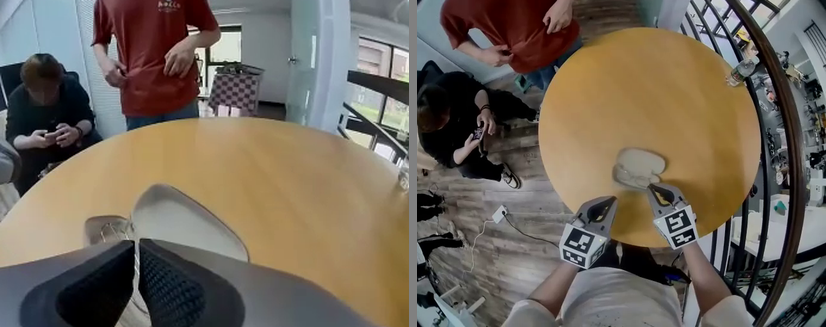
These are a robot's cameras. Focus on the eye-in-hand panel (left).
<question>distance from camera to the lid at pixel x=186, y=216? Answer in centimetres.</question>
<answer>23.1 centimetres</answer>
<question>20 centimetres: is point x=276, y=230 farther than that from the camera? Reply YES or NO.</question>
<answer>YES</answer>
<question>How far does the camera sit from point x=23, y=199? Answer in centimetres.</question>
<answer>23.8 centimetres</answer>
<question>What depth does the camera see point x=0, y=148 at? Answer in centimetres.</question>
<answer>7.8 centimetres</answer>
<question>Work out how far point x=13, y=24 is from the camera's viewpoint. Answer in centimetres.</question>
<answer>135.8 centimetres</answer>
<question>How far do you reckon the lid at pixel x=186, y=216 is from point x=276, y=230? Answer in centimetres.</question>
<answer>14.5 centimetres</answer>
